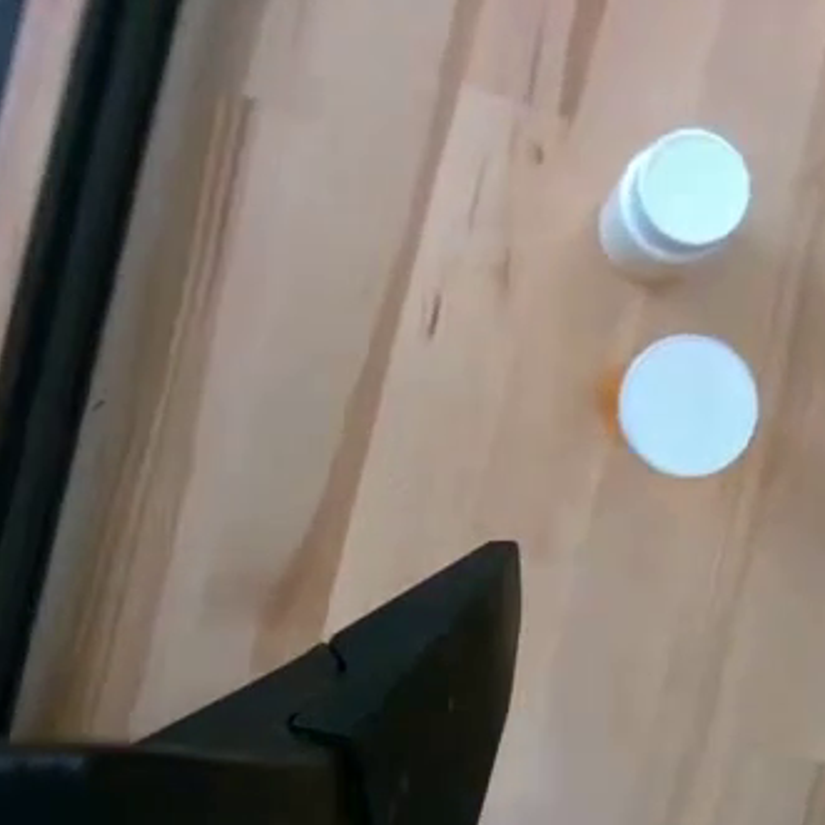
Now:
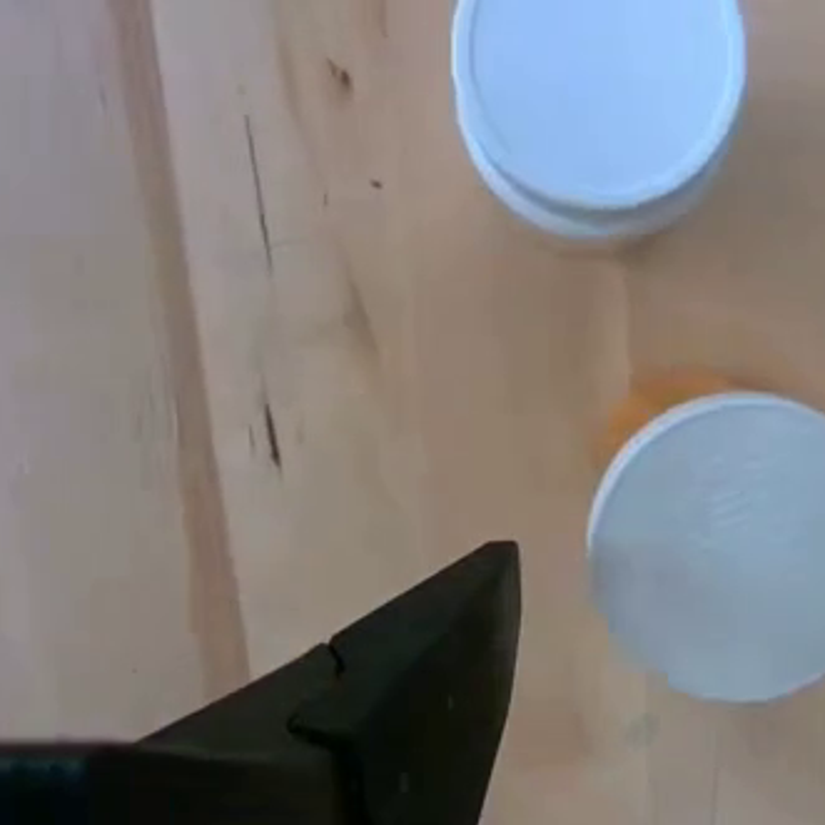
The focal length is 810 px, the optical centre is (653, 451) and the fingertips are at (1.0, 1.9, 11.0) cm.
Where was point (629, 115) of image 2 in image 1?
[699, 211]
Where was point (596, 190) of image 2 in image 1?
[678, 234]
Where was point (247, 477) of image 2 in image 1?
[415, 331]
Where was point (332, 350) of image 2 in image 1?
[485, 278]
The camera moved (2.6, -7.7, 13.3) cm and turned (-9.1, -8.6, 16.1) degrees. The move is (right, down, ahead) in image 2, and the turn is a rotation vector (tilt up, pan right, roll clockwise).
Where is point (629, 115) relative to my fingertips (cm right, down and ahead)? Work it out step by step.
Same point in image 1: (699, 211)
Lens distortion: small
Without the rotation = (699, 211) rotated by (9.1, 8.6, -16.1) degrees = (735, 38)
Disparity in x = 735 − 629 = 106 px
Pixels from centre = 735 − 653 = 82 px
Depth = (focal length × move right − pixels from centre × move ahead) ÷ disparity = (810 × 2.6 − 82 × 13.3) ÷ 106 = (2106 − 1090.6) ÷ 106 = 1015.4 ÷ 106 = 9.6 cm
Right of the camera = (x − centre x) × depth ÷ focal length = (629 − 653) × 9.6 ÷ 810 = -0.3 cm
Down from the camera = (y − centre y) × depth ÷ focal length = (115 − 451) × 9.6 ÷ 810 = -4.0 cm
From the fingertips = (right, down, depth) − fingertips = (-0.3, -4.0, 9.6) − (1.0, 1.9, 11.0) = (-1.3, -5.9, -1.4) cm
Between the fingers? no
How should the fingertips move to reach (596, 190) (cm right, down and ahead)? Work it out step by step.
Same point in image 1: (678, 234)
Lens distortion: small
Without the rotation = (678, 234) rotated by (9.1, 8.6, -16.1) degrees = (720, 71)
Disparity in x = 720 − 596 = 124 px
Pixels from centre = 720 − 653 = 67 px
Depth = (focal length × move right − pixels from centre × move ahead) ÷ disparity = (810 × 2.6 − 67 × 13.3) ÷ 124 = (2106 − 891.1) ÷ 124 = 1214.9 ÷ 124 = 9.8 cm
Right of the camera = (x − centre x) × depth ÷ focal length = (596 − 653) × 9.8 ÷ 810 = -0.7 cm
Down from the camera = (y − centre y) × depth ÷ focal length = (190 − 451) × 9.8 ÷ 810 = -3.2 cm
From the fingertips = (right, down, depth) − fingertips = (-0.7, -3.2, 9.8) − (1.0, 1.9, 11.0) = (-1.7, -5.1, -1.2) cm
Between the fingers? no
